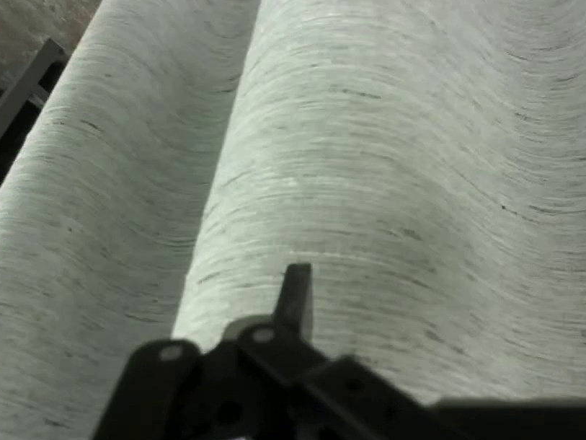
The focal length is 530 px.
<question>Next: the spot at pixel (6, 55) or the spot at pixel (258, 395), which is closer to the camera?
A) the spot at pixel (258, 395) B) the spot at pixel (6, 55)</question>
<answer>A</answer>
<question>Give me the range from the camera to the spot at pixel (205, 398).
A) 11.4cm B) 4.7cm C) 7.3cm D) 3.0cm</question>
<answer>A</answer>
<question>So how far away from us is the spot at pixel (529, 405) in this picture?
A) 18.3cm B) 9.2cm C) 4.6cm</question>
<answer>B</answer>
<question>If you stretched a string from the spot at pixel (258, 395) straight to the spot at pixel (205, 398), how long would it be in centimeters?</question>
<answer>1.1cm.</answer>
<question>What's the depth to the spot at pixel (320, 429)?
A) 9.4cm B) 15.5cm</question>
<answer>A</answer>
<question>Given the spot at pixel (314, 368) and the spot at pixel (292, 280), return the one farther from the camera.
A) the spot at pixel (314, 368) B) the spot at pixel (292, 280)</question>
<answer>B</answer>
<question>Not the pixel distance, the real one: how far is the spot at pixel (314, 368) from the spot at pixel (320, 429) in centimeters?</question>
<answer>1.1cm.</answer>
